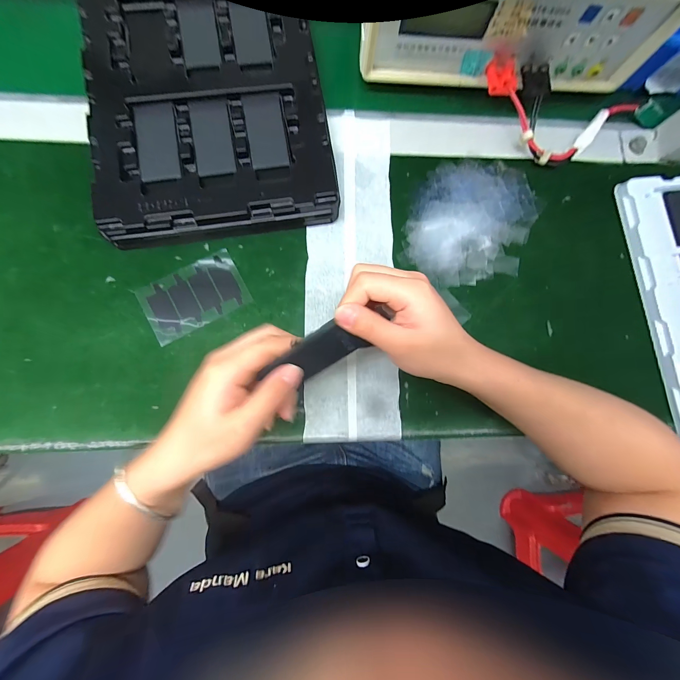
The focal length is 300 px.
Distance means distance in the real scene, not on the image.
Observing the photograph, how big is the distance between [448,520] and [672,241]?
1.16 meters

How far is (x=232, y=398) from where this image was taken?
193 millimetres

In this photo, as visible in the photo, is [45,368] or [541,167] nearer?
[45,368]

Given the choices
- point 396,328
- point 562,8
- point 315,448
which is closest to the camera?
point 396,328

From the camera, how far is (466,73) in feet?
1.04

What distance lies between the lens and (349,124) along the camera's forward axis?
1.070 feet

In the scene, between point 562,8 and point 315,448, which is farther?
point 315,448

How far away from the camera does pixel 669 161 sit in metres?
0.34

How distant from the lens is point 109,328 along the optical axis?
0.941ft

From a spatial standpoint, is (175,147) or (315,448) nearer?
(175,147)

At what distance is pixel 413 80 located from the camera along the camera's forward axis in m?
0.32

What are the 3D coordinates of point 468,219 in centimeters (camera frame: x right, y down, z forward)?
(13.6, -12.7, 31.7)

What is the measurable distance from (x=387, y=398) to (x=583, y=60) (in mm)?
398

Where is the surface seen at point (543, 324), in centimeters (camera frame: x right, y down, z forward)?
(21.3, -1.6, 31.5)

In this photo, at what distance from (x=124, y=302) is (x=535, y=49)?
0.47 meters

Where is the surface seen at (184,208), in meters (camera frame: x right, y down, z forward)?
(-0.140, -0.119, 0.270)

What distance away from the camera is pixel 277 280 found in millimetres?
301

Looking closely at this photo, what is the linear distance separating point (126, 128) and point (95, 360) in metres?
0.22

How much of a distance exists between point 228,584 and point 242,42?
492 mm

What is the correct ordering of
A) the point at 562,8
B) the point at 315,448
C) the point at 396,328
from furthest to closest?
the point at 315,448 → the point at 562,8 → the point at 396,328

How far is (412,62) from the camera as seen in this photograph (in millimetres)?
306

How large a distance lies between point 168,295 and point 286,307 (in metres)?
0.11

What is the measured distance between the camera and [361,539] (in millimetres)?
281
